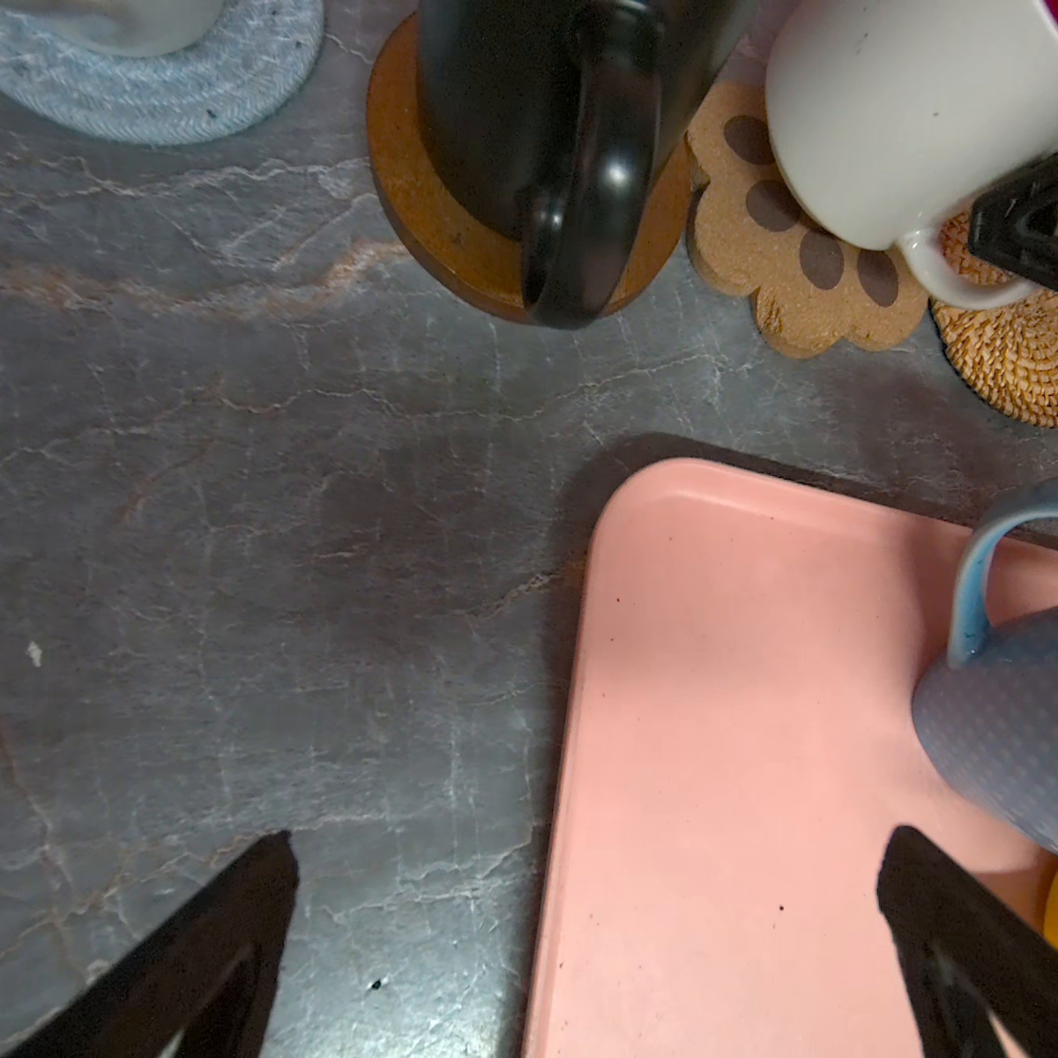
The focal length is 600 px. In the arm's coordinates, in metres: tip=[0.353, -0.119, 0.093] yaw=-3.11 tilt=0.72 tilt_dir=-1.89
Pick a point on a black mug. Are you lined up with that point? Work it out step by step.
Black mug: at (535, 91)
Spot straight below the gripper: (499, 773)
Gap right in the image ≈ -0.006 m, after correcting for the viewing angle (in raw pixels, the point is right of the landing spot)
Gap up in the image ≈ 0.150 m
Image right, in the arm's axes = (cos(yaw), sin(yaw)) = (cos(-3.11), sin(-3.11)) = (-1.000, -0.032)
Image up, in the arm's axes = (-sin(yaw), cos(yaw)) = (0.032, -1.000)
Move = gap right · image right + gap up · image up = -0.006 · (-1.000, -0.032) + 0.150 · (0.032, -1.000) = (0.011, -0.150) m
New position = tip + move = (0.353, -0.119) + (0.011, -0.150) = (0.364, -0.269) m
Length of the move = √(0.011² + (-0.150)²) = 0.150 m
Lined up (within 0.02 m)? 0.150 ≥ 0.02, so no
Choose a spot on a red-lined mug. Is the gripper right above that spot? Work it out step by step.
Red-lined mug: at (912, 120)
Spot straight below the gripper: (499, 773)
Gap right in the image ≈ 0.098 m
Gap up in the image ≈ 0.166 m
Image right, in the arm's axes = (cos(yaw), sin(yaw)) = (cos(-3.11), sin(-3.11)) = (-1.000, -0.032)
Image up, in the arm's axes = (-sin(yaw), cos(yaw)) = (0.032, -1.000)
Move = gap right · image right + gap up · image up = 0.098 · (-1.000, -0.032) + 0.166 · (0.032, -1.000) = (-0.093, -0.169) m
New position = tip + move = (0.353, -0.119) + (-0.093, -0.169) = (0.260, -0.288) m
Length of the move = √((-0.093)² + (-0.169)²) = 0.193 m
Lined up (within 0.02 m)? 0.193 ≥ 0.02, so no
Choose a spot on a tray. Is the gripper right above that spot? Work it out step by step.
Tray: at (710, 686)
Spot straight below the gripper: (499, 773)
Gap right in the image ≈ 0.068 m
Gap up in the image ≈ 0.022 m
Image right, in the arm's axes = (cos(yaw), sin(yaw)) = (cos(-3.11), sin(-3.11)) = (-1.000, -0.032)
Image up, in the arm's axes = (-sin(yaw), cos(yaw)) = (0.032, -1.000)
Move = gap right · image right + gap up · image up = 0.068 · (-1.000, -0.032) + 0.022 · (0.032, -1.000) = (-0.067, -0.024) m
New position = tip + move = (0.353, -0.119) + (-0.067, -0.024) = (0.286, -0.143) m
Length of the move = √((-0.067)² + (-0.024)²) = 0.071 m
Lined up (within 0.02 m)? 0.071 ≥ 0.02, so no
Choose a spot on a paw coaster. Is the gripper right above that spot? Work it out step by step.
Paw coaster: at (782, 265)
Spot straight below the gripper: (499, 773)
Gap right in the image ≈ 0.101 m
Gap up in the image ≈ 0.166 m
Image right, in the arm's axes = (cos(yaw), sin(yaw)) = (cos(-3.11), sin(-3.11)) = (-1.000, -0.032)
Image up, in the arm's axes = (-sin(yaw), cos(yaw)) = (0.032, -1.000)
Move = gap right · image right + gap up · image up = 0.101 · (-1.000, -0.032) + 0.166 · (0.032, -1.000) = (-0.096, -0.169) m
New position = tip + move = (0.353, -0.119) + (-0.096, -0.169) = (0.257, -0.288) m
Length of the move = √((-0.096)² + (-0.169)²) = 0.194 m
Lined up (within 0.02 m)? 0.194 ≥ 0.02, so no
